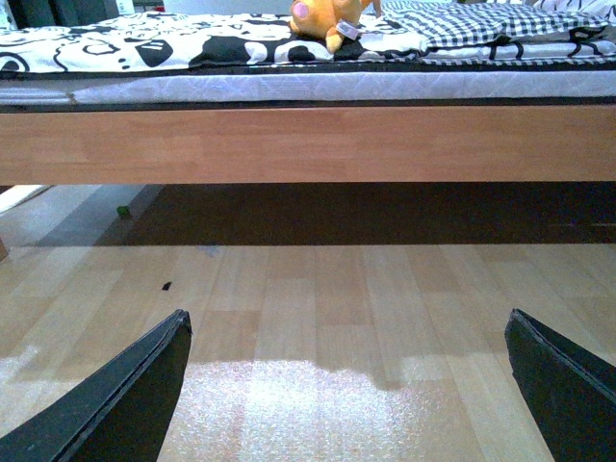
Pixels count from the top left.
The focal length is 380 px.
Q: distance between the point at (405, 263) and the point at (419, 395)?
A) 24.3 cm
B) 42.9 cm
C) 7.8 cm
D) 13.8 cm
B) 42.9 cm
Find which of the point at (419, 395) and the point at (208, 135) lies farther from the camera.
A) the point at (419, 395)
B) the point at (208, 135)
B) the point at (208, 135)
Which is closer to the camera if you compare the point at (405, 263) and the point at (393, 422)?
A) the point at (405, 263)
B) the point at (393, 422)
B) the point at (393, 422)
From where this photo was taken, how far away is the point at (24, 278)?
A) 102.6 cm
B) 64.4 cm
A) 102.6 cm
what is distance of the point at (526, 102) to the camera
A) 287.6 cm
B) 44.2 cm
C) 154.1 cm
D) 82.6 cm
D) 82.6 cm
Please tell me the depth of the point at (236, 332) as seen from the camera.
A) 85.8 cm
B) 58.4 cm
A) 85.8 cm
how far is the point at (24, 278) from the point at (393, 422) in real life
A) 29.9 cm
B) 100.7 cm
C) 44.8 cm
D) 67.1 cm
B) 100.7 cm
